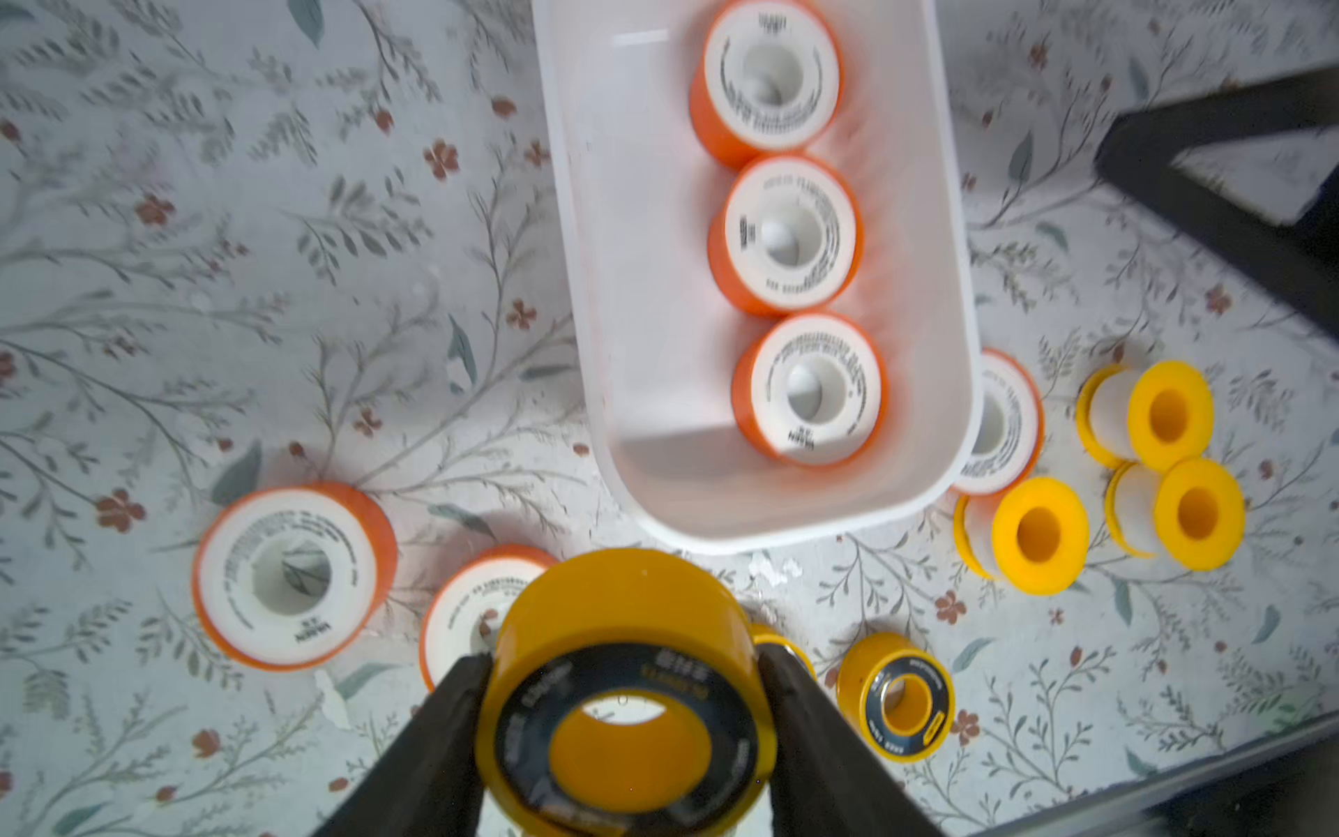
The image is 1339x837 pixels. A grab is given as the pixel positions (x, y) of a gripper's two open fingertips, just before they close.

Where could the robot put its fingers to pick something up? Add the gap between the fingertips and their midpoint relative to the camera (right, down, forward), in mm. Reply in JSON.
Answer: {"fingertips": [[852, 747], [930, 628]], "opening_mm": 72, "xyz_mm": [135, 136, 249]}

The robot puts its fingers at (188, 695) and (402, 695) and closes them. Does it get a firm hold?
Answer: No

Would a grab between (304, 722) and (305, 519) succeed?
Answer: No

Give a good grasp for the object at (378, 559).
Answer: [[258, 472], [361, 656]]

